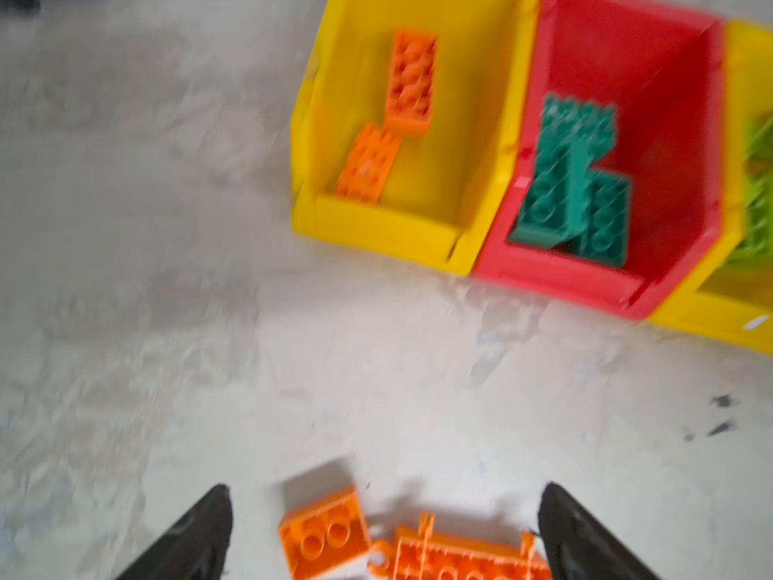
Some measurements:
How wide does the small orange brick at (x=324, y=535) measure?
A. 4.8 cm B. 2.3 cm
A. 4.8 cm
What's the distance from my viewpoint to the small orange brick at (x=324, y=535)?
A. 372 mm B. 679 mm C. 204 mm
C. 204 mm
